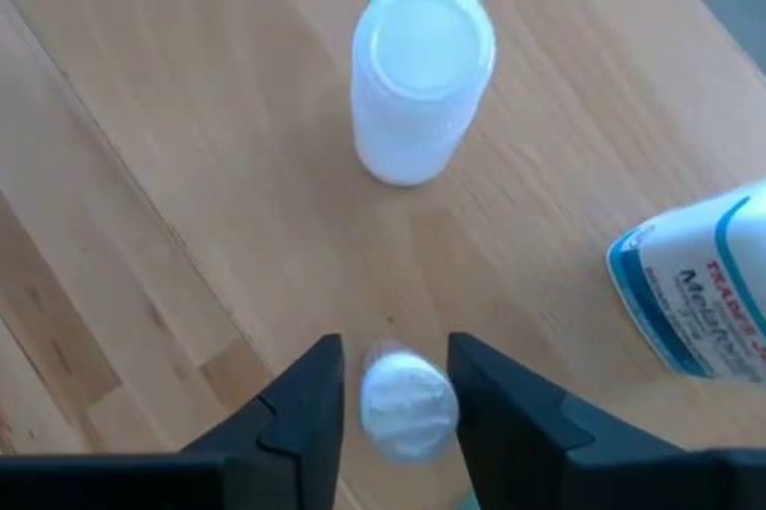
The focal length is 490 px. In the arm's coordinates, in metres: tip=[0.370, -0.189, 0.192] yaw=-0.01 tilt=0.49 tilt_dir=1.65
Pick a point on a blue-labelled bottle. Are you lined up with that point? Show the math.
Blue-labelled bottle: pixel (735, 284)
Spot straight below the gripper: (403, 352)
Offset right in the image ≈ 0.074 m
Offset up in the image ≈ 0.016 m
Image right, in the arm's axes = (cos(yaw), sin(yaw)) = (cos(-0.01), sin(-0.01)) = (1.000, -0.010)
Image up, in the arm's axes = (-sin(yaw), cos(yaw)) = (0.010, 1.000)
Move = offset right × image right + offset up × image up = 0.074 × (1.000, -0.010) + 0.016 × (0.010, 1.000) = (0.074, 0.015) m
Goal = tip + move = (0.370, -0.189) + (0.074, 0.015) = (0.444, -0.174) m
Distance to move = √(0.074² + 0.015²) = 0.076 m
Lined up (within 0.02 m)? 0.076 ≥ 0.02, so no
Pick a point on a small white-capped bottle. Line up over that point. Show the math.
Small white-capped bottle: pixel (409, 407)
Spot straight below the gripper: (403, 352)
Offset right in the image ≈ 0.000 m
Offset up in the image ≈ -0.009 m
Image right, in the arm's axes = (cos(yaw), sin(yaw)) = (cos(-0.01), sin(-0.01)) = (1.000, -0.010)
Image up, in the arm's axes = (-sin(yaw), cos(yaw)) = (0.010, 1.000)
Move = offset right × image right + offset up × image up = 0.000 × (1.000, -0.010) + (-0.009) × (0.010, 1.000) = (0.000, -0.009) m
Goal = tip + move = (0.370, -0.189) + (0.000, -0.009) = (0.370, -0.198) m
Distance to move = √(0.000² + (-0.009)²) = 0.009 m
Lined up before moving (within 0.02 m)? 0.009 < 0.02, so yes
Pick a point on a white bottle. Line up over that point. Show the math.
White bottle: pixel (421, 87)
Spot straight below the gripper: (403, 352)
Offset right in the image ≈ 0.003 m
Offset up in the image ≈ 0.058 m
Image right, in the arm's axes = (cos(yaw), sin(yaw)) = (cos(-0.01), sin(-0.01)) = (1.000, -0.010)
Image up, in the arm's axes = (-sin(yaw), cos(yaw)) = (0.010, 1.000)
Move = offset right × image right + offset up × image up = 0.003 × (1.000, -0.010) + 0.058 × (0.010, 1.000) = (0.004, 0.058) m
Goal = tip + move = (0.370, -0.189) + (0.004, 0.058) = (0.374, -0.131) m
Distance to move = √(0.004² + 0.058²) = 0.058 m
Lined up before moving (within 0.02 m)? 0.058 ≥ 0.02, so no
